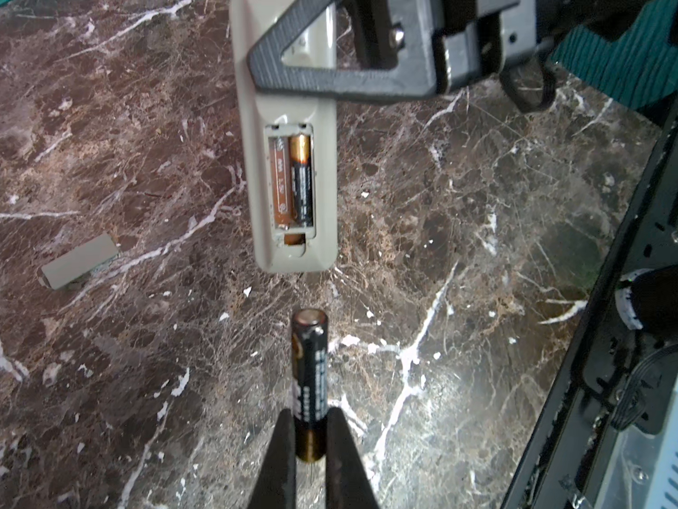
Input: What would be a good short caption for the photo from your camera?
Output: Gripper holding a battery near an open remote
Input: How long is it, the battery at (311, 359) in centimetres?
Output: 4.4
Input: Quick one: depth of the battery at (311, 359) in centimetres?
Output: 8.2
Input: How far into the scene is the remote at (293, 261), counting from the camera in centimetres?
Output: 17.6
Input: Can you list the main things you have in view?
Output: Remote, batteries, small grey cover, gripper parts, marbled surface
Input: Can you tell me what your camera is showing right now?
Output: Dark gripper fingers are at a battery over a brown marbled surface, while another gripper is at a pale remote with its battery compartment open.
